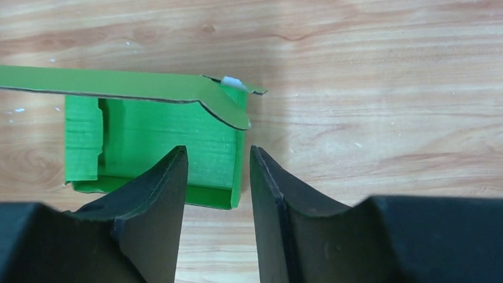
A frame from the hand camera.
The approach depth from the fingertips to the paper box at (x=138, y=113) is about 6.2 cm.
Relative to the gripper, the paper box is on the left.
